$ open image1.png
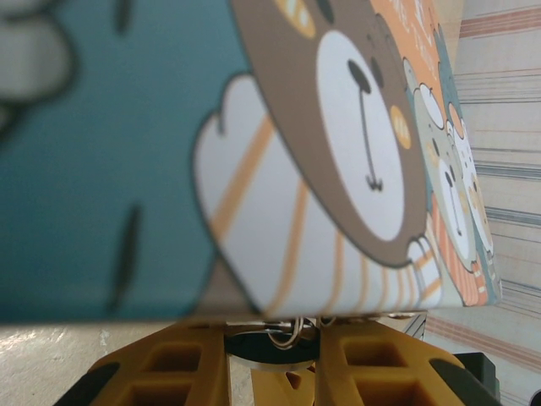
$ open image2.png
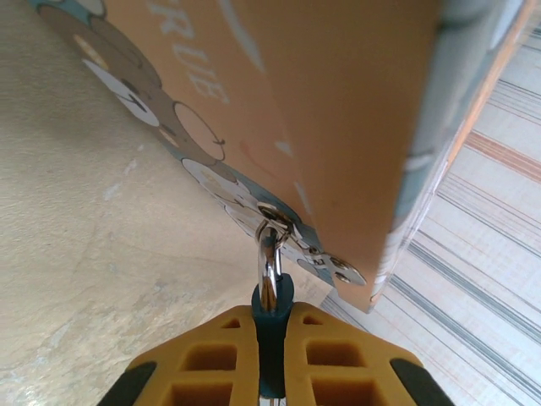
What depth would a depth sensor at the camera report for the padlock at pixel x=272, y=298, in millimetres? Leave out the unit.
85

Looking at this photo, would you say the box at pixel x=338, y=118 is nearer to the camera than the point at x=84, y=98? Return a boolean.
true

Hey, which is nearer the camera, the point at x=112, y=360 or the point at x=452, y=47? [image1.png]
point at x=112, y=360

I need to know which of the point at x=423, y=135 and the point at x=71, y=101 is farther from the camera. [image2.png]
point at x=71, y=101

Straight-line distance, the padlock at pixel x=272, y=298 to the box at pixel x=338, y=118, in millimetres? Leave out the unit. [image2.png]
51

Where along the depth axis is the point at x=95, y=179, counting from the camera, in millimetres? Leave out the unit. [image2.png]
117

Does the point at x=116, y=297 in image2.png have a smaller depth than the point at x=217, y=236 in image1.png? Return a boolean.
false

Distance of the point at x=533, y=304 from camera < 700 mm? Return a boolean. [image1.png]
true

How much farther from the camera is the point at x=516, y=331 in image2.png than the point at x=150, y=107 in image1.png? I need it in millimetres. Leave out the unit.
495

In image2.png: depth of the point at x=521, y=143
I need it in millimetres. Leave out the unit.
579

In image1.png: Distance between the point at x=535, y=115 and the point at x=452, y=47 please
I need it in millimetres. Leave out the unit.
168

